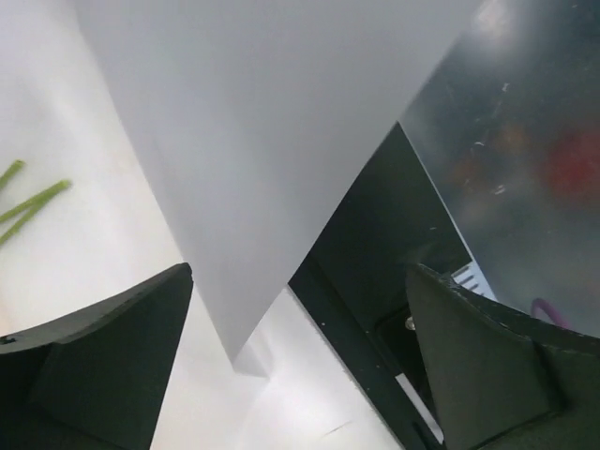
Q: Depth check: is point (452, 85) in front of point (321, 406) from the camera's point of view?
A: Yes.
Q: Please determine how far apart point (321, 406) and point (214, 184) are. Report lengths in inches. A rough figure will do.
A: 10 inches.
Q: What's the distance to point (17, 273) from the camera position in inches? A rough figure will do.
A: 13 inches.
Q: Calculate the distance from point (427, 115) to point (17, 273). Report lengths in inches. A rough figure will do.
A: 15 inches.
